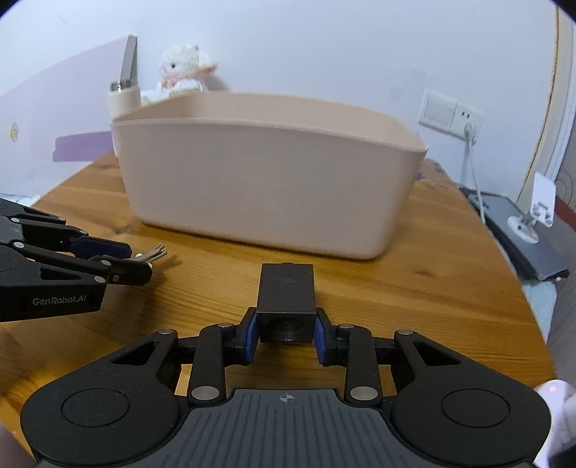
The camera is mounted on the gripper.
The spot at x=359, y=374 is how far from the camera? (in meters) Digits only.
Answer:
0.066
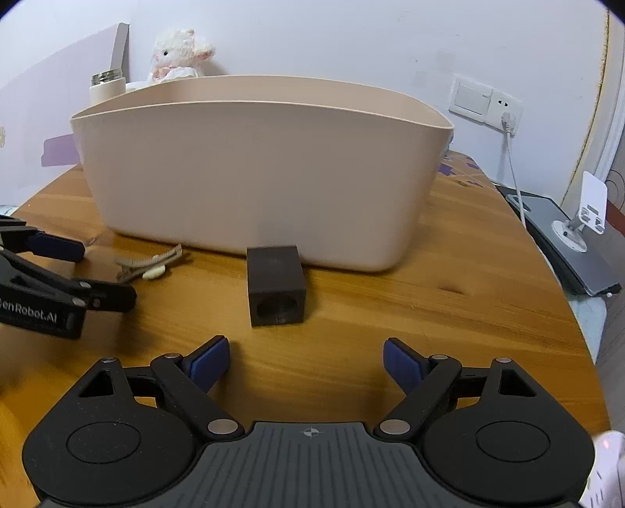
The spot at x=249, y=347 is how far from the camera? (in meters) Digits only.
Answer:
0.164
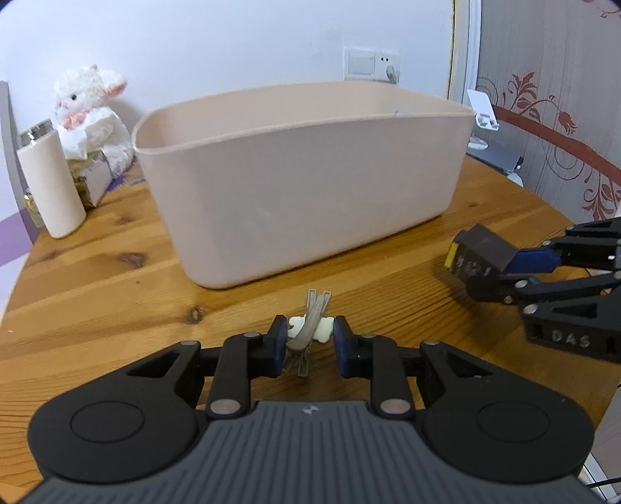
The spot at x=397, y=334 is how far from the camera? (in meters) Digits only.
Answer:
0.182
